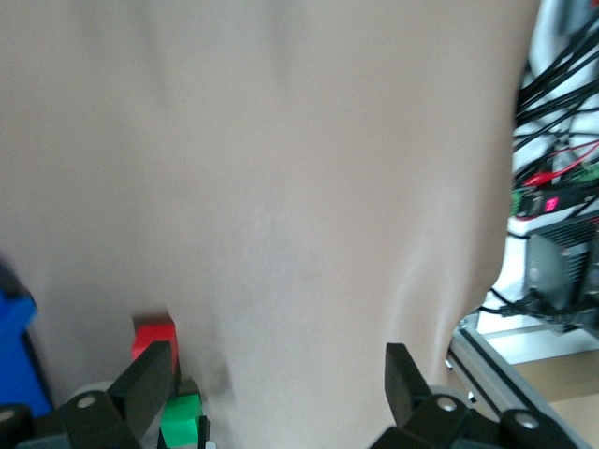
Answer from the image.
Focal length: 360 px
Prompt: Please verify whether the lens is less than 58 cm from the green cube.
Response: Yes

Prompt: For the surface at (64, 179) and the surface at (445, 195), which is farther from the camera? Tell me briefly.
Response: The surface at (445, 195) is farther.

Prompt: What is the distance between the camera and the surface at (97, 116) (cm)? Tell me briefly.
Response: Around 29.9 cm.

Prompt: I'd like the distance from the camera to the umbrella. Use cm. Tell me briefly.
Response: I can't tell, because I don't see any umbrella.

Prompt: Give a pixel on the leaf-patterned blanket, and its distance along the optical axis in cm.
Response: I'd need a view that shows the leaf-patterned blanket, and this one doesn't.

